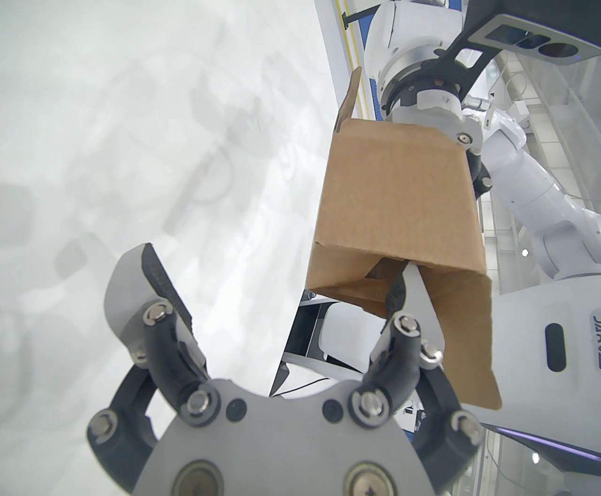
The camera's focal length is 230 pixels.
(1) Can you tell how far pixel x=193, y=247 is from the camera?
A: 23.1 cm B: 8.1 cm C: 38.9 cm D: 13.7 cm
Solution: A
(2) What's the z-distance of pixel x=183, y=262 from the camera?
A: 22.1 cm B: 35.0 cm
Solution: A
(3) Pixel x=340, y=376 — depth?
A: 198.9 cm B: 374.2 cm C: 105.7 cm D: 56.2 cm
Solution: D
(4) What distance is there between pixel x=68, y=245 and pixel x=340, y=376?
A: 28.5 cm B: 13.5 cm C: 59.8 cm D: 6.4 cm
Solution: C
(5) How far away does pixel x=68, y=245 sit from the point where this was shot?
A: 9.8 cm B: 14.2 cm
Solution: B
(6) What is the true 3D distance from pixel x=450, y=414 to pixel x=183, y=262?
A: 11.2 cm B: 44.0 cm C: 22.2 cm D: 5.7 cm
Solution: C
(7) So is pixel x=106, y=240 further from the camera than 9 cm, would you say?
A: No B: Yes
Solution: B
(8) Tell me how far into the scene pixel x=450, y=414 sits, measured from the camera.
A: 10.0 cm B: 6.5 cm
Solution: B
